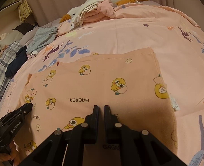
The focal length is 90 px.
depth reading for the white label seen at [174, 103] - 8.8 centimeters
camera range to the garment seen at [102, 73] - 14.6 centimeters
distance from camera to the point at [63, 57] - 24.8 centimeters
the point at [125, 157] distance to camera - 3.9 centimeters
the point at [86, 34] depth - 31.7 centimeters
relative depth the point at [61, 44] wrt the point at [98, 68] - 18.6 centimeters
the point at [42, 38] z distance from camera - 44.7 centimeters
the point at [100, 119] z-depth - 10.0 centimeters
